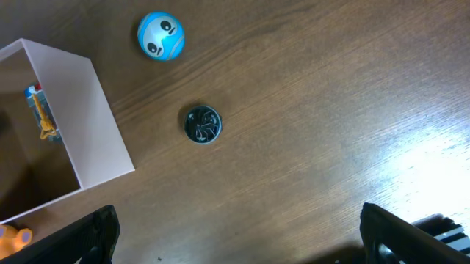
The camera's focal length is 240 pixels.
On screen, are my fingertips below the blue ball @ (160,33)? yes
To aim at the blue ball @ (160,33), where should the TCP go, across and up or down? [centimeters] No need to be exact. left 9; up 6
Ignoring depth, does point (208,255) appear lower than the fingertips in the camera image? yes
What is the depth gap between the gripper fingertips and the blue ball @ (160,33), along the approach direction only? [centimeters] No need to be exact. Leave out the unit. 24
